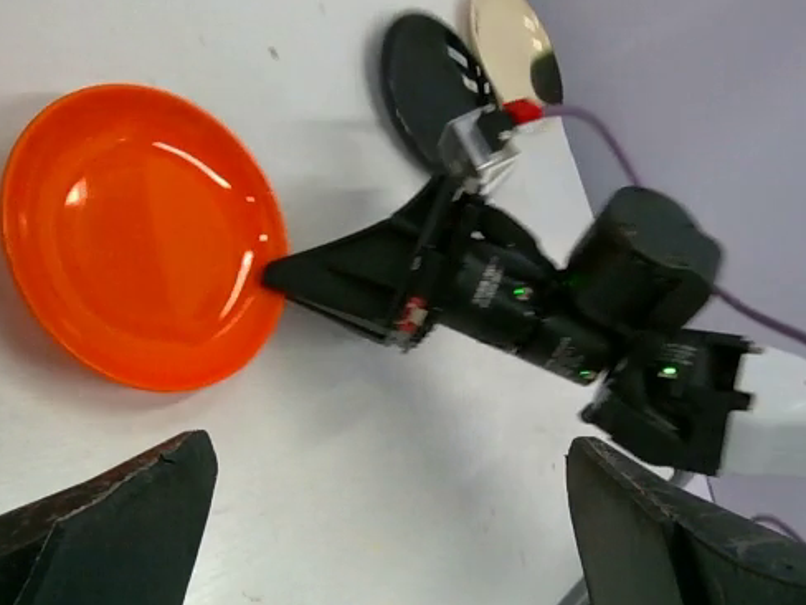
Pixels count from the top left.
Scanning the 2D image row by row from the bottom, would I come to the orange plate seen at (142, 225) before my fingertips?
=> No.
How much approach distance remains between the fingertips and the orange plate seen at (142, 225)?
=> Something like 19.0 centimeters.
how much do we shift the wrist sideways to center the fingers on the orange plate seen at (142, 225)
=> 13.5 centimeters left.
